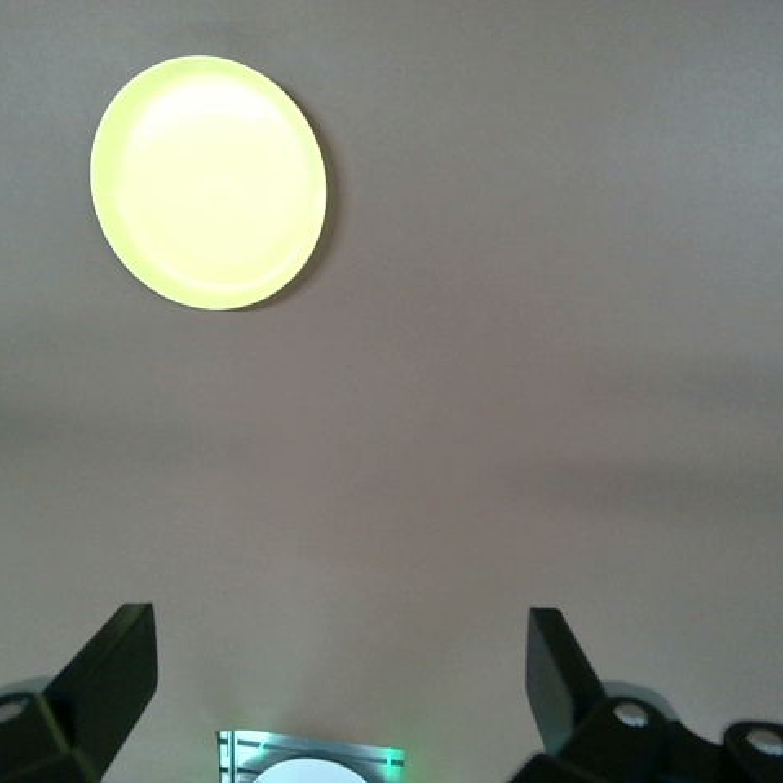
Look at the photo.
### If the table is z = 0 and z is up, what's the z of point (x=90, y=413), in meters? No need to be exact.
It's 0.00m up.

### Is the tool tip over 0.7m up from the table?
no

